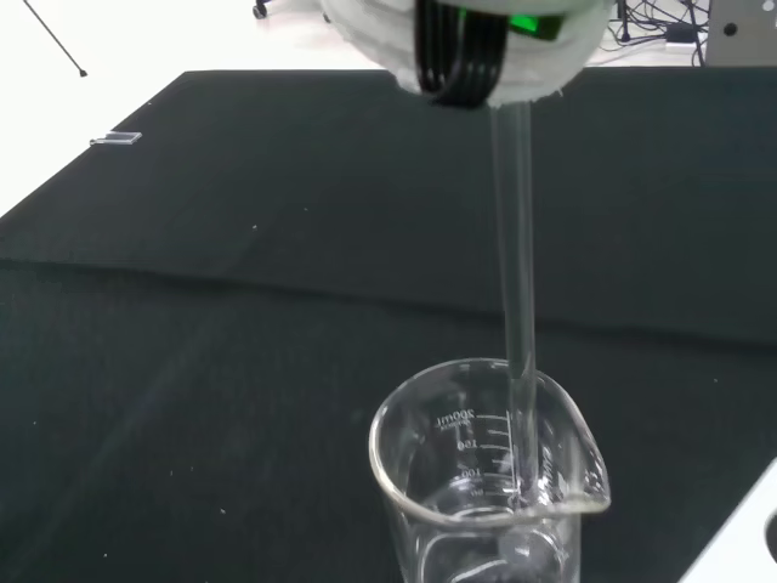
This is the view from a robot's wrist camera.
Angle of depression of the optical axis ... 38°
